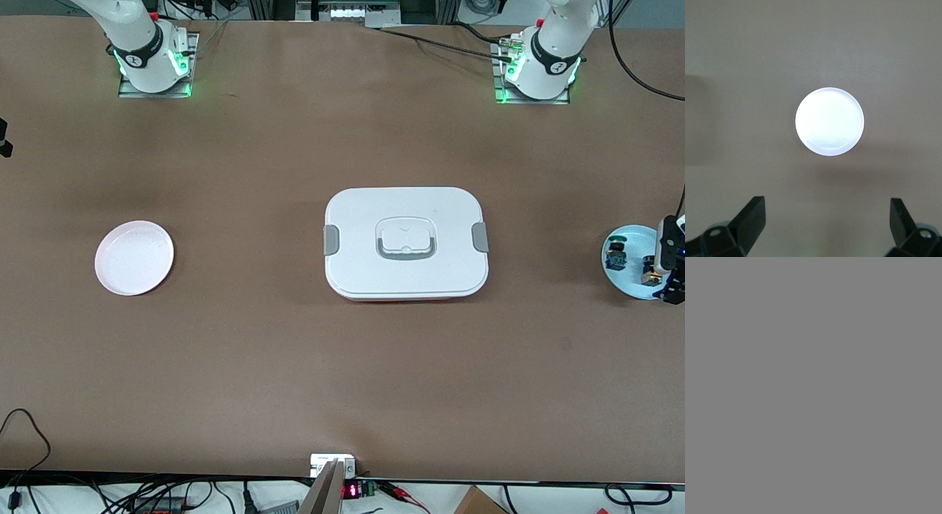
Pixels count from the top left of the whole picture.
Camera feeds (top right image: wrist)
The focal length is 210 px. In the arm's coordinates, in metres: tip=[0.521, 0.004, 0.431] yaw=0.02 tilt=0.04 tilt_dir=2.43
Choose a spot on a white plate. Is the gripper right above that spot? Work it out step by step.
White plate: pixel (829, 122)
Going straight down, the gripper lands at: (842, 133)
Gap right in the picture ≈ -0.035 m
Gap up in the picture ≈ 0.031 m
Picture right, in the arm's axes = (cos(yaw), sin(yaw)) = (cos(0.02), sin(0.02)) = (1.000, 0.020)
Picture up, in the arm's axes = (-sin(yaw), cos(yaw)) = (-0.020, 1.000)
Move = gap right · picture right + gap up · picture up = -0.035 · (1.000, 0.020) + 0.031 · (-0.020, 1.000) = (-0.036, 0.030) m
New position = tip + move = (0.521, 0.004) + (-0.036, 0.030) = (0.485, 0.034) m
Distance to move = √((-0.036)² + 0.030²) = 0.047 m
Lined up (within 0.02 m)? 0.047 ≥ 0.02, so no
